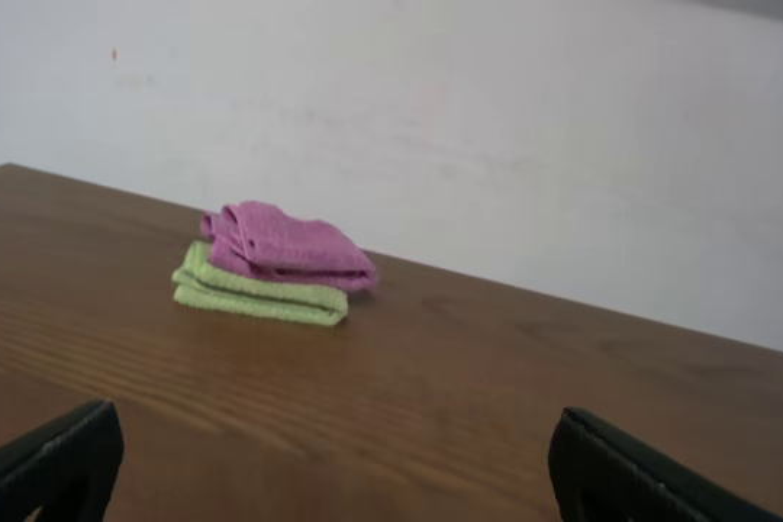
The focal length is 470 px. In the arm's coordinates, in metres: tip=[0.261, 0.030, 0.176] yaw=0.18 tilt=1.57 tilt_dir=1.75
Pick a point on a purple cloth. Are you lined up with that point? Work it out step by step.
Purple cloth: pixel (273, 247)
Where the gripper would land if lowered straight down: below the picture
Gap right in the picture ≈ -0.031 m
Gap up in the picture ≈ 0.319 m
Picture right, in the arm's axes = (cos(yaw), sin(yaw)) = (cos(0.18), sin(0.18)) = (0.984, 0.179)
Picture up, in the arm's axes = (-sin(yaw), cos(yaw)) = (-0.179, 0.984)
Move = gap right × picture right + gap up × picture up = -0.031 × (0.984, 0.179) + 0.319 × (-0.179, 0.984) = (-0.088, 0.308) m
Goal = tip + move = (0.261, 0.030) + (-0.088, 0.308) = (0.173, 0.338) m
Length of the move = √((-0.088)² + 0.308²) = 0.320 m
Lined up (within 0.02 m)? 0.320 ≥ 0.02, so no
